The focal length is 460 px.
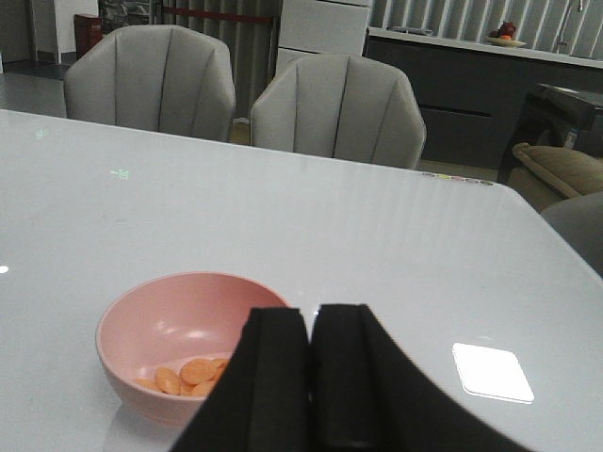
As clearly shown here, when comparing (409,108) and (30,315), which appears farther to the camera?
(409,108)

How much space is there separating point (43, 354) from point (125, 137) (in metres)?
0.583

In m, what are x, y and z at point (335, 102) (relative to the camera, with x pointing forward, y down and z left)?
(1.344, -0.327, -0.107)

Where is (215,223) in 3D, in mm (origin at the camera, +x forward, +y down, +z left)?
(596, 11, 108)

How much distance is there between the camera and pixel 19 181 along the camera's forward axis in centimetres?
63.7

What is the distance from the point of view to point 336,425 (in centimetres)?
8.0

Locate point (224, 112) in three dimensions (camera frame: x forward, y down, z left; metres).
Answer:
(1.279, -0.283, 0.204)

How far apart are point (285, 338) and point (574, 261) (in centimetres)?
64.9

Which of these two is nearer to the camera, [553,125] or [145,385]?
[145,385]

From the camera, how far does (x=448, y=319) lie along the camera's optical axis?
1.539ft

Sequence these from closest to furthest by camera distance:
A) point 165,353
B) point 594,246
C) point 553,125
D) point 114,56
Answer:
point 165,353 < point 594,246 < point 114,56 < point 553,125

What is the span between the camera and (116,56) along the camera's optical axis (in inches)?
52.65

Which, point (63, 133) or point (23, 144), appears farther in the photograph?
point (63, 133)

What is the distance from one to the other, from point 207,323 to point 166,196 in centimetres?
31.5

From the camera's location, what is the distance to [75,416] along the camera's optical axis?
0.310 meters

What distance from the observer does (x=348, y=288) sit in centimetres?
49.5

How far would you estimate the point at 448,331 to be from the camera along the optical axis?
17.74 inches

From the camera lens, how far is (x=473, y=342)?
441mm

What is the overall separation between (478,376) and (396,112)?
97.0 centimetres

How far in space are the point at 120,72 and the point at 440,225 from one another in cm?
107.2

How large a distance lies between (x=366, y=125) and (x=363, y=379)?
1273mm

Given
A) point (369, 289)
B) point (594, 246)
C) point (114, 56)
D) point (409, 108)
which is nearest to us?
point (369, 289)

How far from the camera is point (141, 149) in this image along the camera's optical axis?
2.702 feet
